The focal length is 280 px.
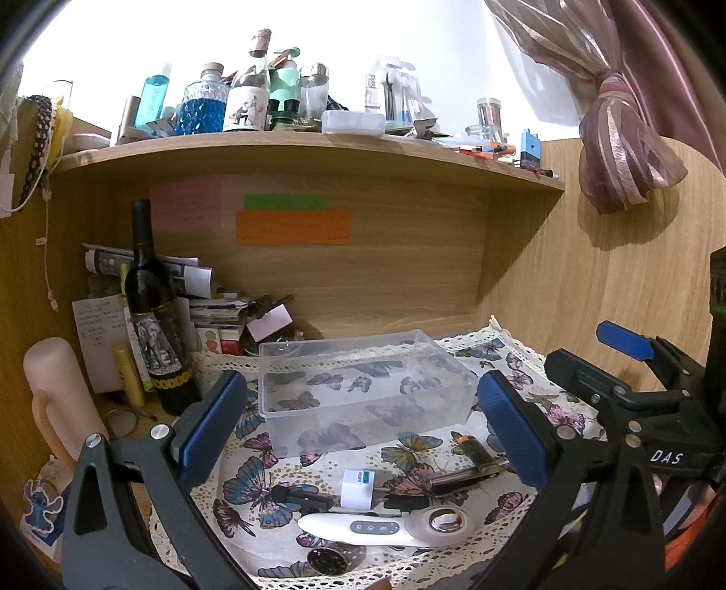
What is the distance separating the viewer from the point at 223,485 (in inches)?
8.21

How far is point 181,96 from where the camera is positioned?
33.8 centimetres

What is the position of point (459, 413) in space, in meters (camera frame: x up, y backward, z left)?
(-0.159, -0.326, -0.127)

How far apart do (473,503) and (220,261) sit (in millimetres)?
514

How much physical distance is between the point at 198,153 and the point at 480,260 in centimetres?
58.7

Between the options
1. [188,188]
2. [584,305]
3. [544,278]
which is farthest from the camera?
[544,278]

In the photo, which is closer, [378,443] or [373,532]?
[373,532]

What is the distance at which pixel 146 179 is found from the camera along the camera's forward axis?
13.36 inches

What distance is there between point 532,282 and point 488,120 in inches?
13.35

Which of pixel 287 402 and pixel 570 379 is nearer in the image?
pixel 570 379

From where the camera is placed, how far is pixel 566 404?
1.077 feet

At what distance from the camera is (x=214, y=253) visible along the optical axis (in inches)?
17.33

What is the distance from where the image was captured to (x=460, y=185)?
53.6cm

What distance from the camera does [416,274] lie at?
569mm

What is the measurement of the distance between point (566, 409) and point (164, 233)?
735mm

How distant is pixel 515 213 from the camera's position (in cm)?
49.0

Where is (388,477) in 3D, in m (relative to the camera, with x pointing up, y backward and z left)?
(-0.198, -0.251, -0.027)

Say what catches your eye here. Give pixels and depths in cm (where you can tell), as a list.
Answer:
- clear plastic box (363, 390)
- dark lighter (477, 452): 27.9 cm
- cluttered wooden shelf (318, 145): 25.1 cm
- white charger plug (359, 488): 20.5 cm
- butterfly-print cloth (254, 481): 22.5 cm
- pink cylinder (59, 400)
